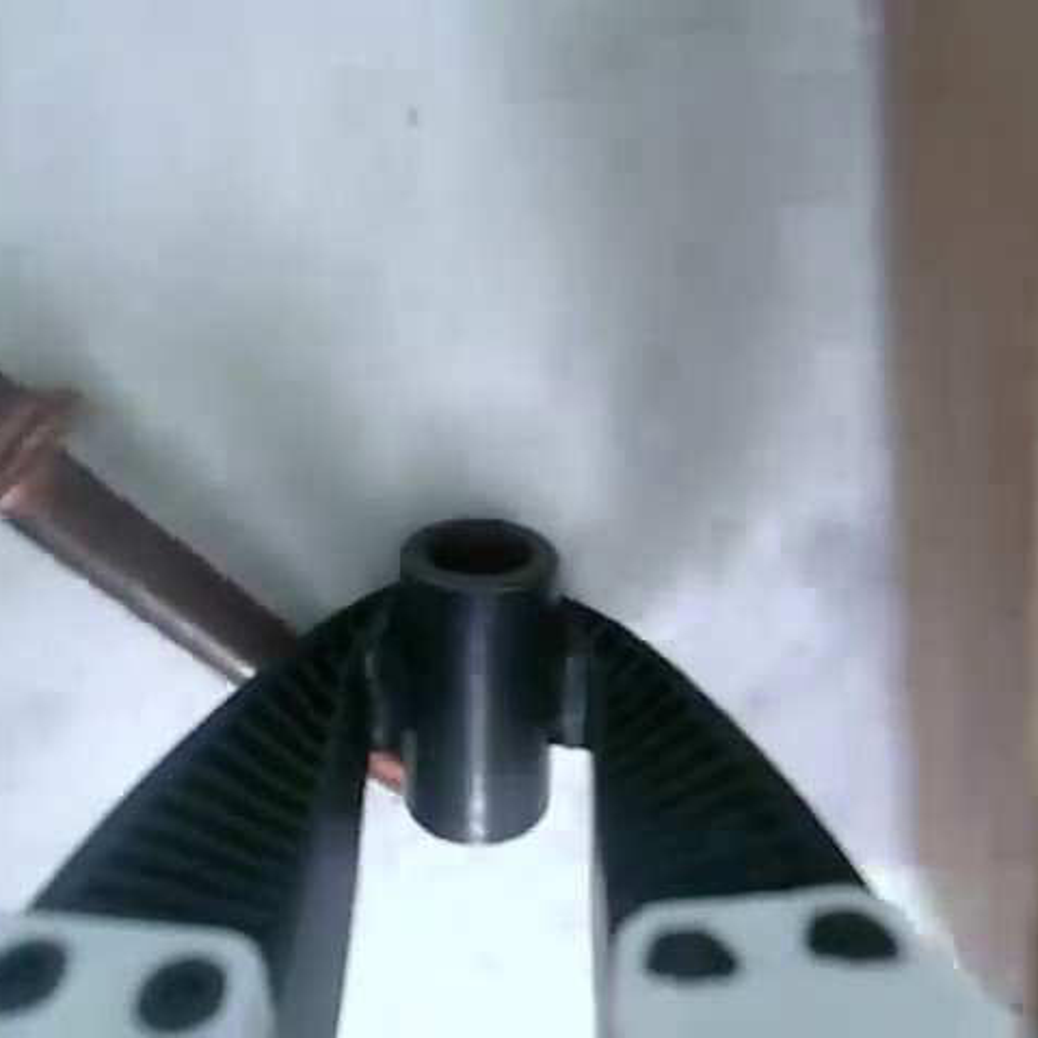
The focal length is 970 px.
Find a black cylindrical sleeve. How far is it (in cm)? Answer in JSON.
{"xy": [478, 716], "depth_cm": 12.1}
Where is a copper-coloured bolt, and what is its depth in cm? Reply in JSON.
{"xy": [91, 533], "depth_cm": 12.0}
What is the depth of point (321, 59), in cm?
10.3
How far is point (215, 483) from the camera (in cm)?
12.6
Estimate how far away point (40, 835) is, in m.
0.157
